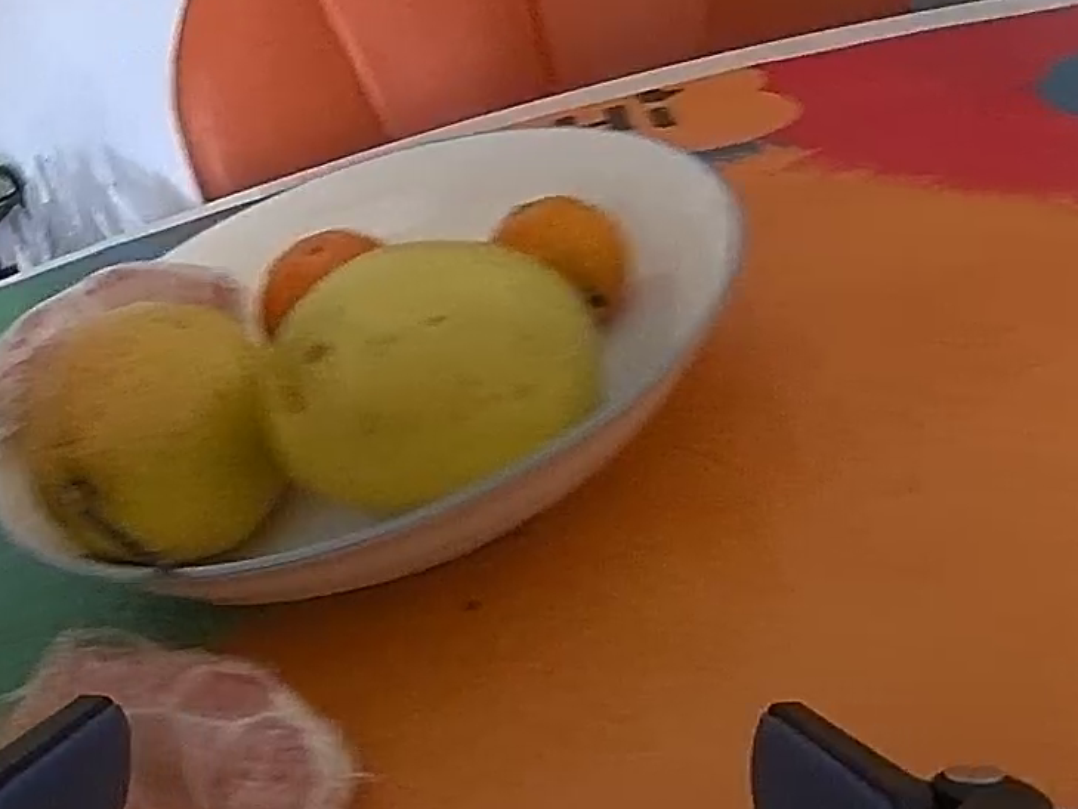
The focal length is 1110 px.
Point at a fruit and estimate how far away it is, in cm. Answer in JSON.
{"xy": [431, 363], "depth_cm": 20.1}
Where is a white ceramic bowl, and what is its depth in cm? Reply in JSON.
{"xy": [447, 190], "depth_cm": 34.3}
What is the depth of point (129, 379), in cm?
22.4
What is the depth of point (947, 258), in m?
0.280
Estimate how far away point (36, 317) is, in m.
0.271
